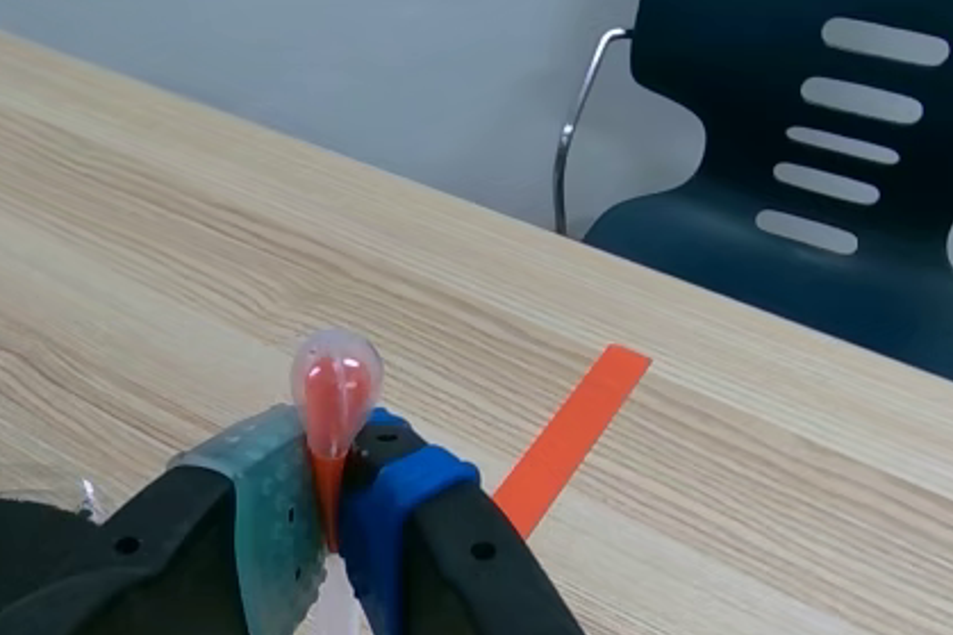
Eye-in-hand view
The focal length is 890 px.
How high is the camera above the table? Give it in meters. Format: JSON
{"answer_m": 0.255}
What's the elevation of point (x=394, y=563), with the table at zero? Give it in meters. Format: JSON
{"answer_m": 0.170}
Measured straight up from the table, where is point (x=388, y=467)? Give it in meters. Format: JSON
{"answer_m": 0.175}
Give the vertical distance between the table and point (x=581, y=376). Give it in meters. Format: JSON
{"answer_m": 0.000}
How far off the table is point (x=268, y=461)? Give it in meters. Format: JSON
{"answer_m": 0.173}
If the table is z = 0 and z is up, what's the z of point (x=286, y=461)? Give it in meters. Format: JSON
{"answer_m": 0.170}
